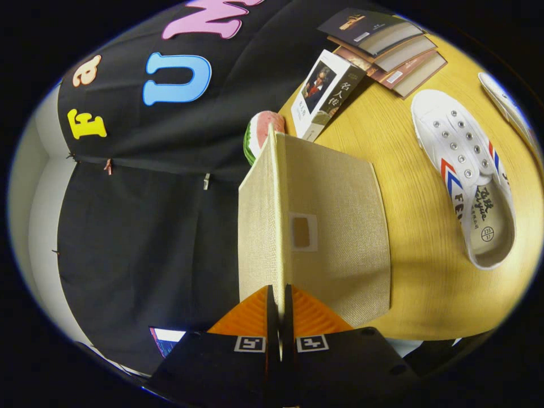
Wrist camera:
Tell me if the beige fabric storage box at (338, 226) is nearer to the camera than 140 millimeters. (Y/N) N
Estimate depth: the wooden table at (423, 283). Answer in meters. 0.168 meters
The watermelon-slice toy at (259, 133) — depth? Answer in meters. 0.541 meters
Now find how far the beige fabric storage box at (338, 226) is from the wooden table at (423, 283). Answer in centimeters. 16.9 centimeters
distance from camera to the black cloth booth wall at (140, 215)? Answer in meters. 0.907 meters
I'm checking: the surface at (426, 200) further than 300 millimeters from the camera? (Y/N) N
